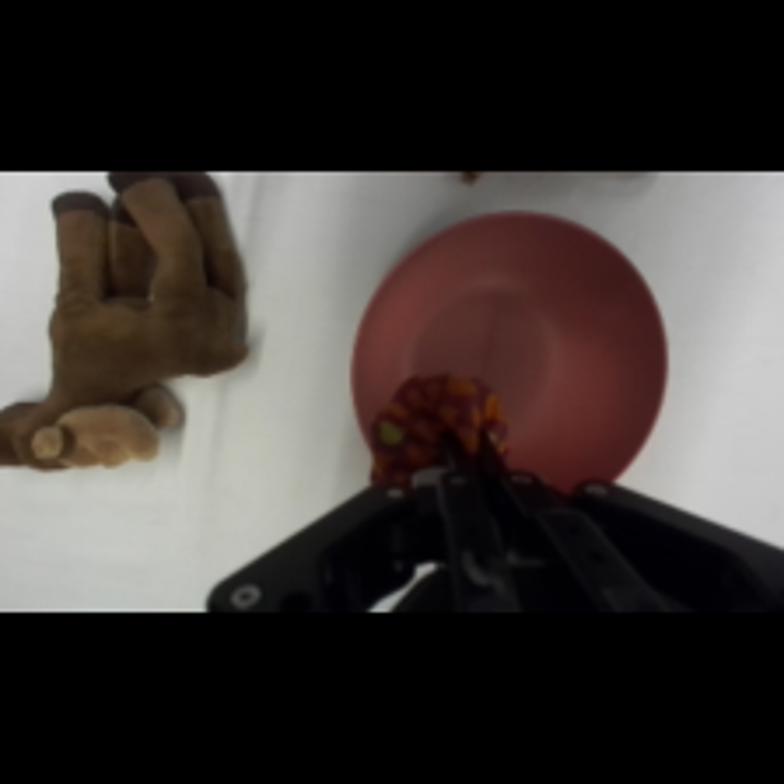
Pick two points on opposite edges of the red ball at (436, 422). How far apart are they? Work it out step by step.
Physical size ≈ 5.0 cm
Opposite edges: (371, 443), (499, 403)
Apparent size = √((499 − 371)² + (443 − 403)²) = 134 px
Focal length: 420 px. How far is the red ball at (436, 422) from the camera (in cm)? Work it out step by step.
Depth = focal length × physical size / apparent size = 420 × 5.0 / 134 = 15.7 cm
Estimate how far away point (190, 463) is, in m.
0.306
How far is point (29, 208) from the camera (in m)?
0.276
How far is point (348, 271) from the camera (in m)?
0.284
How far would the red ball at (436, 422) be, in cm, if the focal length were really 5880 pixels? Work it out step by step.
Depth = focal length × physical size / apparent size = 5880 × 5.0 / 134 = 219.4 cm
